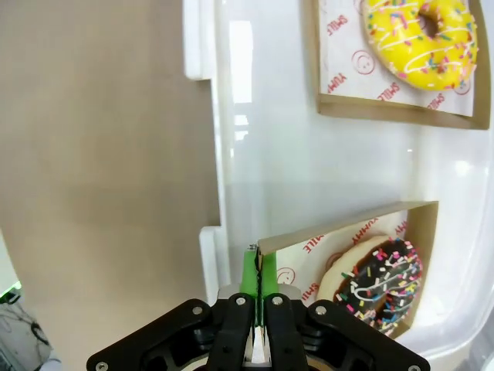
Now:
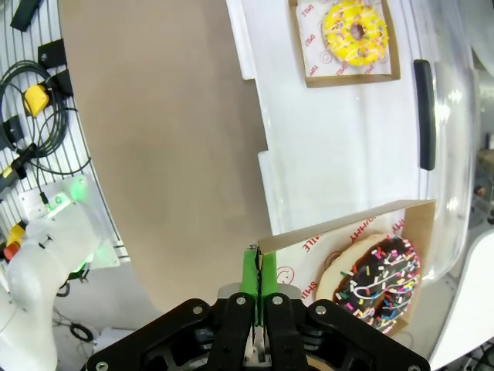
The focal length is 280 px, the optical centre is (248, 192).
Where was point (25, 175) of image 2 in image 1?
out of view
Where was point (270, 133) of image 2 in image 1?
[230, 194]
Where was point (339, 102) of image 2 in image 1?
[375, 153]
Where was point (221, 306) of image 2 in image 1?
on the gripper
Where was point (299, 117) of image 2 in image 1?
[292, 171]
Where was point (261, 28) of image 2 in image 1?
out of view
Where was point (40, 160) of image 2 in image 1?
out of view
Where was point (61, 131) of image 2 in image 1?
out of view
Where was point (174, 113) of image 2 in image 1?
[78, 130]
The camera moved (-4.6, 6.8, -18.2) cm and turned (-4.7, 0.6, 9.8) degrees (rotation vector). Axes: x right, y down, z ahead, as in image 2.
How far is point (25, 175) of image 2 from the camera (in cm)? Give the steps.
Same point in image 1: out of view, so can't triangulate
Depth by eye ≈ 51.0 cm
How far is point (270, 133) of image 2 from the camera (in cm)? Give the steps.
Same point in image 1: (230, 194)
Lens distortion: small
With the camera's turn undone = (230, 194) rotated by (4.7, -0.6, -9.8) degrees = (226, 174)
Shift in x = 226 - 270 = -44 px
Pixels from centre = 226 - 248 = -22 px
Depth = (focal length * move right - pixels from centre * move ahead) / shift = (280 * (-4.6) - (-22) * (-18.2)) / (-44) = (-1288 - 400.4) / (-44) = -1688.4 / (-44) = 38.4 cm
